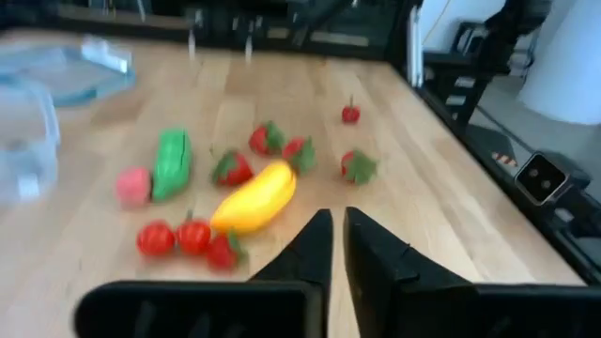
How far forward must the end effector still travel before its fingertips draw even with the yellow banana, in centimetres? Answer in JSON.

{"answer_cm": 11}

Give the depth of the strawberry at (x=360, y=167) relative to the camera. Use centimetres. Answer in JSON.

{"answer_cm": 30}

Is the pink ball beyond where the jaws end up after a 6 centimeters advance along their pointing direction? Answer in JSON.

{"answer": true}

How far do I shift left or right to line up with the strawberry at (x=360, y=167), in centimetres? Answer in JSON. Count right as positive.

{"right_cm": 5}

Which way should I jog the tool to line it up with the pink ball, left or right? Answer in JSON.

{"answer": "left"}

How far laterally do the gripper fingers have to travel to be aligned with the yellow banana, in centimetres? Answer in JSON. Positive means right.

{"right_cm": -5}

